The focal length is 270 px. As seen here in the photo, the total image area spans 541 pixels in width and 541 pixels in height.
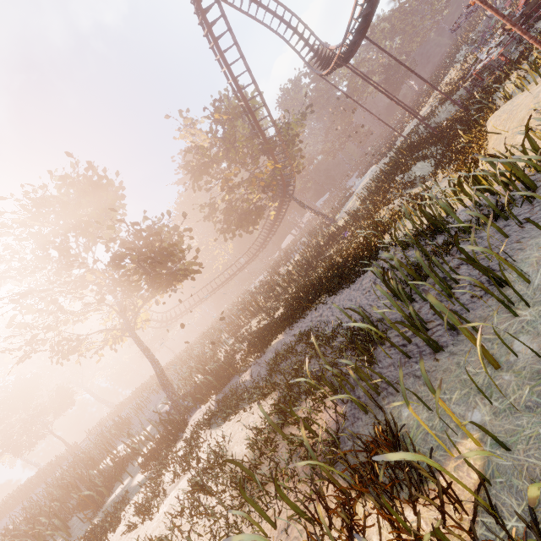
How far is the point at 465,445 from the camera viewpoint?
271 cm

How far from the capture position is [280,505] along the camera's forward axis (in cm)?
391

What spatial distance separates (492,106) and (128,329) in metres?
23.9

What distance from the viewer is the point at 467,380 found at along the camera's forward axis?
127 inches

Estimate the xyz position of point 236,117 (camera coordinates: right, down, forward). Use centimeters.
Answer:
(-365, -1626, 2883)

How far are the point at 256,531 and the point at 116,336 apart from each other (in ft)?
59.8

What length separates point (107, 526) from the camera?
29.0 ft

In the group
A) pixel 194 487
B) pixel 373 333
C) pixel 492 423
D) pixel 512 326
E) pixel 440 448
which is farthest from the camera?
pixel 194 487

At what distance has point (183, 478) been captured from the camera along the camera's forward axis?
7.90 metres

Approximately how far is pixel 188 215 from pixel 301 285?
48.4 metres

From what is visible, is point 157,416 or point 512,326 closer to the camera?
point 512,326

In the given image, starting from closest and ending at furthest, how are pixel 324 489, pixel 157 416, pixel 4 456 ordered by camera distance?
pixel 324 489 < pixel 157 416 < pixel 4 456

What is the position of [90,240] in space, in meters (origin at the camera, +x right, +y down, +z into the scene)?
(-10.78, -1.80, 16.23)

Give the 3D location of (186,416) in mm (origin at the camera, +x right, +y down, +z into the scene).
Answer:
(-4117, 7138, 13242)

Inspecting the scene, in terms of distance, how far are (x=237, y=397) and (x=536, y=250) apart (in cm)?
869

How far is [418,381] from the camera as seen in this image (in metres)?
3.83

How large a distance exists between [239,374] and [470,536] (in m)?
10.5

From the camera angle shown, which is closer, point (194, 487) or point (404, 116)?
point (194, 487)

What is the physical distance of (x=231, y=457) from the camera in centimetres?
664

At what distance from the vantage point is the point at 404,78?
5441 centimetres

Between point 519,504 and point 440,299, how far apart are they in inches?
129

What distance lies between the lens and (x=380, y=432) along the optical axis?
10.7ft

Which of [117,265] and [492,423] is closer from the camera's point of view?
[492,423]
